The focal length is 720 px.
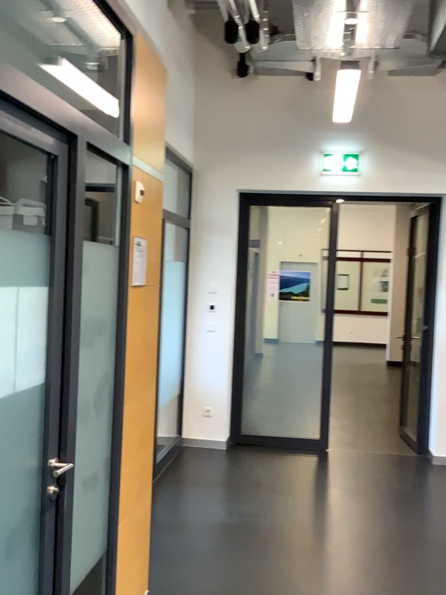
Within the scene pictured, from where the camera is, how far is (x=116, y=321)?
9.32 ft

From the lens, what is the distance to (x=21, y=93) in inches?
73.3

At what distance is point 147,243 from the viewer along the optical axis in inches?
124

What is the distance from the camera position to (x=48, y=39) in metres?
3.37

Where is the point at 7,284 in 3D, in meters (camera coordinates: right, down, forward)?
(-0.57, -0.04, 1.93)

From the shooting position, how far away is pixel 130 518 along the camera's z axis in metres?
3.07

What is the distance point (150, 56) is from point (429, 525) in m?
3.45

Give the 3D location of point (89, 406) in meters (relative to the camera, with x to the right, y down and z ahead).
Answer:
(-0.49, 0.40, 2.70)

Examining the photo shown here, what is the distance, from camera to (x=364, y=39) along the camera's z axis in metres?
4.79

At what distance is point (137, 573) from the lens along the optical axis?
3177mm

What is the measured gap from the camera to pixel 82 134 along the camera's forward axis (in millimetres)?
2351

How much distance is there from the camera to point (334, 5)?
4.12m

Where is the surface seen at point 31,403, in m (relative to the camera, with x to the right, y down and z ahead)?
(-0.56, 0.31, 2.14)
